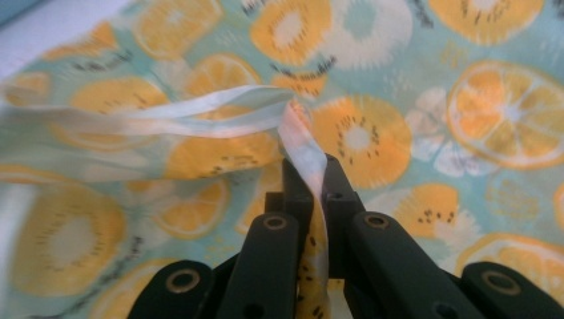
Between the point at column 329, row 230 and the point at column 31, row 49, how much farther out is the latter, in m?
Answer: 0.107
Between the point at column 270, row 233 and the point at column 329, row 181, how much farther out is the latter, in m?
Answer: 0.020
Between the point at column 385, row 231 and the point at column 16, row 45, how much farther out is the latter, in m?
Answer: 0.122
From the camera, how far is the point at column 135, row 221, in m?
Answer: 0.120
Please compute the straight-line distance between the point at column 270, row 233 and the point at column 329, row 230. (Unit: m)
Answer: 0.019
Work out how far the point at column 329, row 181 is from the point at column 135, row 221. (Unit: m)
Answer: 0.084
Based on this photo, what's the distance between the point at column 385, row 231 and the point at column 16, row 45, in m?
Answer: 0.253
